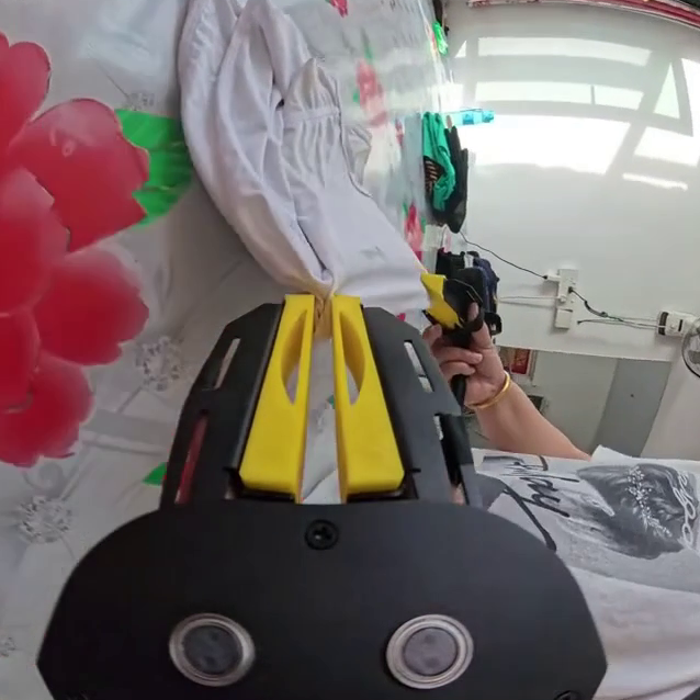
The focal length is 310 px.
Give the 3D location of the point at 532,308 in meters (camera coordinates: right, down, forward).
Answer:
(0.932, -0.178, 1.414)

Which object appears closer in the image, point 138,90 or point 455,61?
point 138,90

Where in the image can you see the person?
(665,528)

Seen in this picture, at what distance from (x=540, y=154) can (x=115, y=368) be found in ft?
5.881

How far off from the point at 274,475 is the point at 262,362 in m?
0.034

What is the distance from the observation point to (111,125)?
91 mm

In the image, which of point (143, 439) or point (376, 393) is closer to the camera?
point (376, 393)

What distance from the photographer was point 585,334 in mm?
1324

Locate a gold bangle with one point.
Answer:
[505, 386]

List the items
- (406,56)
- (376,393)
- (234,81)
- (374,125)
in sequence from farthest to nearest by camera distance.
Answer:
(406,56) > (374,125) > (234,81) > (376,393)

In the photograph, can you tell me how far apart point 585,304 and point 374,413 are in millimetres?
1699

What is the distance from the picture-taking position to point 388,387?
8.6 cm

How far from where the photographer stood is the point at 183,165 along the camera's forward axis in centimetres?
13.7

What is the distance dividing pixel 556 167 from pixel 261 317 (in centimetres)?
173.9

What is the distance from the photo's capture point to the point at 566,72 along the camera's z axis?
937mm

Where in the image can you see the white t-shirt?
(281, 144)

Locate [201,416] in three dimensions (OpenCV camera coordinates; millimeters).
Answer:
(-38, 18, 74)

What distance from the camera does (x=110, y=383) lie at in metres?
0.124

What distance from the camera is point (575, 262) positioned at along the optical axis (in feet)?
4.126

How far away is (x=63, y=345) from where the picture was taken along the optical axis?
0.326ft
